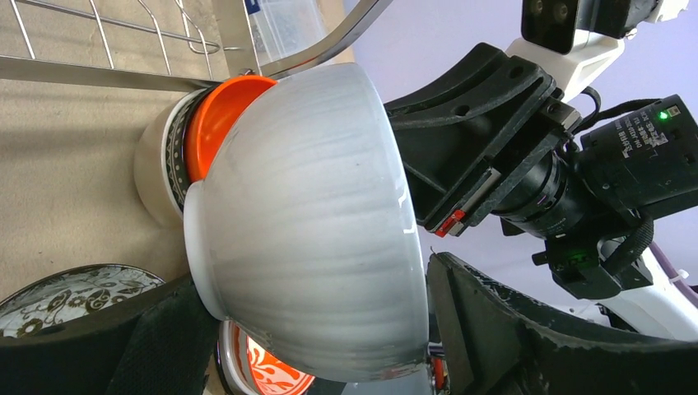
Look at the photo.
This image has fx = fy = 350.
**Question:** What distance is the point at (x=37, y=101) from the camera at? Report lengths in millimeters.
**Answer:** 204 mm

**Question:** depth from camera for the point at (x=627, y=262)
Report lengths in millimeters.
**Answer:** 250 mm

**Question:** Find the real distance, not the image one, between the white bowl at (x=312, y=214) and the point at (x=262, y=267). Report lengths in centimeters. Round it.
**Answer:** 2 cm

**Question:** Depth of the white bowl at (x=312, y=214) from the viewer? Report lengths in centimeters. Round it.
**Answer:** 9 cm

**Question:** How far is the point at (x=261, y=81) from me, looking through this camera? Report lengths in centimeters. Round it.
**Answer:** 24 cm

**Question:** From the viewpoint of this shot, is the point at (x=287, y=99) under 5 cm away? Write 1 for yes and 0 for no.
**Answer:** 0

